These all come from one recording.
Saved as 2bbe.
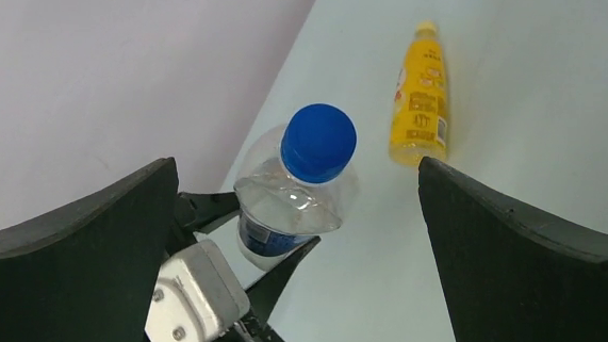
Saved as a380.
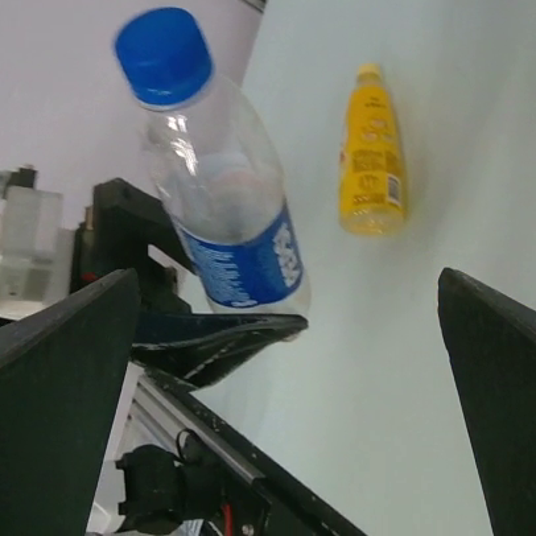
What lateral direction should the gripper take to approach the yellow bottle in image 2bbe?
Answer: Right.
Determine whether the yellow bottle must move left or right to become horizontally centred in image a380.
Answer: Left.
